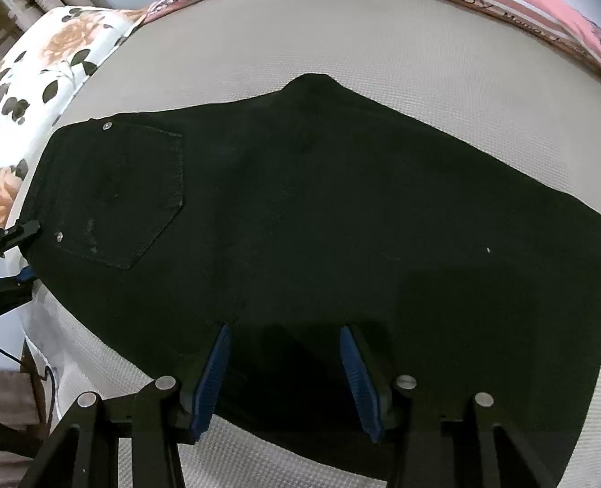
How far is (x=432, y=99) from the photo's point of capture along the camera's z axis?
0.605ft

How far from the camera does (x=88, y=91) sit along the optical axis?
0.337 meters

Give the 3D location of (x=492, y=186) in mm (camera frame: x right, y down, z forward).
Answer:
(127, -39, 150)

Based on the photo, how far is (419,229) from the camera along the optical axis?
0.495 ft

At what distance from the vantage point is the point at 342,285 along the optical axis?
14.8cm

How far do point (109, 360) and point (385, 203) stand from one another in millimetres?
227

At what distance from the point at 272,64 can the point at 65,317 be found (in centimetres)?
31.4

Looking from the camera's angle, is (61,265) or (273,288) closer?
(273,288)

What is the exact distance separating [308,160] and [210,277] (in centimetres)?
9.7

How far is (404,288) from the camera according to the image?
14.2 centimetres

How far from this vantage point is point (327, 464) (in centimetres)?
11.8

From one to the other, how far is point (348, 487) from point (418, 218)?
16.3 centimetres

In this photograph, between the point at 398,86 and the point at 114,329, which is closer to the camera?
the point at 114,329

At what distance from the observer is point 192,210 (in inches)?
7.16

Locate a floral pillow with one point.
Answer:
[29, 83]

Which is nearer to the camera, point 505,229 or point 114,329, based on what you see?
point 505,229

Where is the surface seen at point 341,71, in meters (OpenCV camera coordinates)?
(0.038, -0.151, 0.210)

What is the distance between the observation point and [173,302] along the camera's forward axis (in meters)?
0.162
